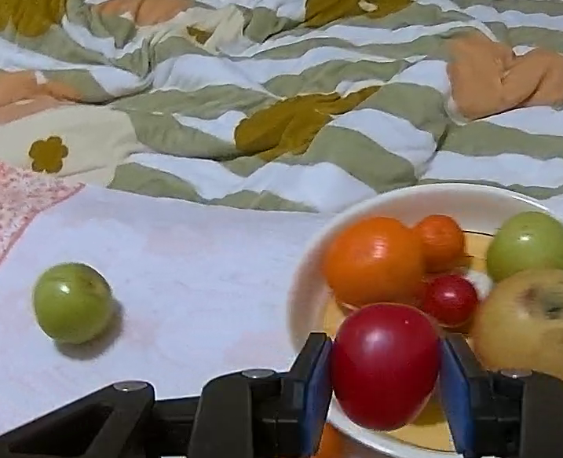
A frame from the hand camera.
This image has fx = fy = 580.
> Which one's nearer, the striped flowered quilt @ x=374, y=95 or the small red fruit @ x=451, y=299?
The small red fruit
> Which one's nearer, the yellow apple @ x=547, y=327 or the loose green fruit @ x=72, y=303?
The yellow apple
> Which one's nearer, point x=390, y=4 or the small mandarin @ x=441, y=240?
The small mandarin @ x=441, y=240
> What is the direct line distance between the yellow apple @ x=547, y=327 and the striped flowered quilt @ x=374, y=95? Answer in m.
Approx. 0.622m
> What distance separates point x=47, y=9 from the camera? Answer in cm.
Approx. 109.0cm
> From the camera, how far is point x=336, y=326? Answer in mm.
Approx. 342mm
